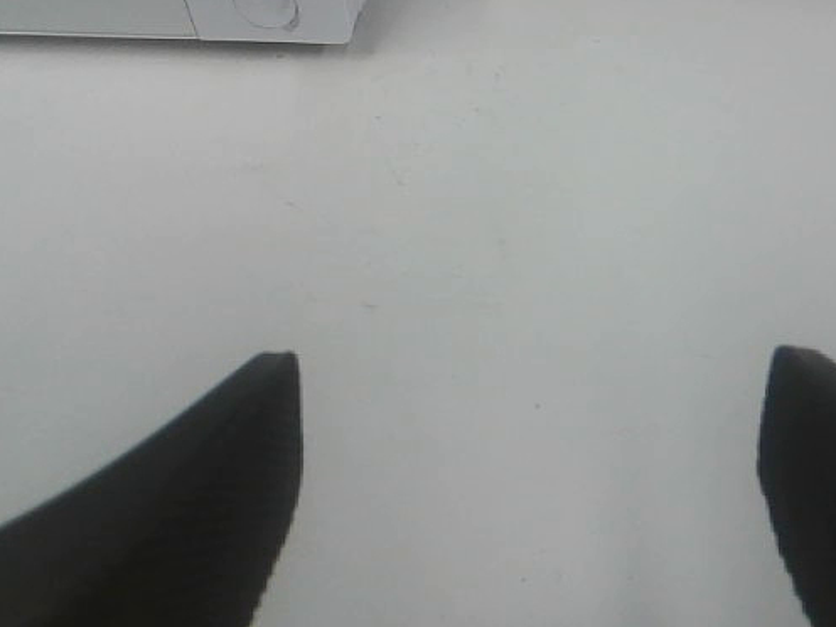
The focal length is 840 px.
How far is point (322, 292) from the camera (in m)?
0.418
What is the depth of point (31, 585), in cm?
6.4
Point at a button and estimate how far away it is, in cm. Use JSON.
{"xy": [265, 4], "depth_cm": 49.3}
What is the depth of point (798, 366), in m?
0.110
